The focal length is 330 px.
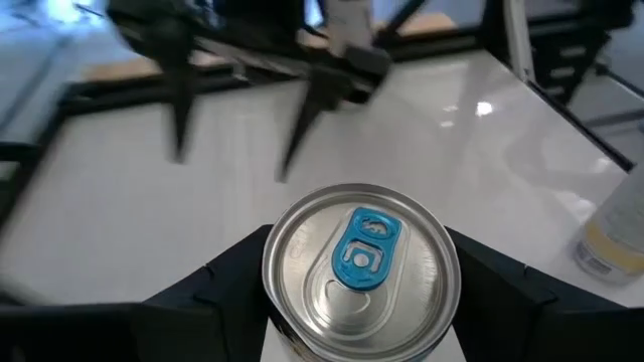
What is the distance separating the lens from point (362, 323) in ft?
0.253

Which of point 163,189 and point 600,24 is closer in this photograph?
point 163,189

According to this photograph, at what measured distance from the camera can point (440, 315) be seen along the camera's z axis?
0.078 m

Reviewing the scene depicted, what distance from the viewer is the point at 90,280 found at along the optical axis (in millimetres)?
331

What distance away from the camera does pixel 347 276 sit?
0.271 feet

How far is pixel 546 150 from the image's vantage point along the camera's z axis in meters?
0.409

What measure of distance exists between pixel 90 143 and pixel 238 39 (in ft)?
1.308

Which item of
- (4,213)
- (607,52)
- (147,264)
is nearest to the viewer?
(147,264)

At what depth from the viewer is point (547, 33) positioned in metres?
0.584

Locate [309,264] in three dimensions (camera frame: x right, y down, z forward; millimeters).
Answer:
(-4, 21, 85)

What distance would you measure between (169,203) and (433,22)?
58.1 cm

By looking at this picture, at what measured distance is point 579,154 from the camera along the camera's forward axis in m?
0.399

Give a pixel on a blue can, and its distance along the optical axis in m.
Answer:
(360, 272), 0.083 m

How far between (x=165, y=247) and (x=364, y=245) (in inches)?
12.81

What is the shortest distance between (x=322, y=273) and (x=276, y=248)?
1.4 cm

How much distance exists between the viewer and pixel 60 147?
18.79 inches

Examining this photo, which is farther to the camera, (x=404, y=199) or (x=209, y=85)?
(x=209, y=85)

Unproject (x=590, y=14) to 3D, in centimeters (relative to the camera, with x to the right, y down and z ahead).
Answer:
(49.8, -31.9, 60.5)
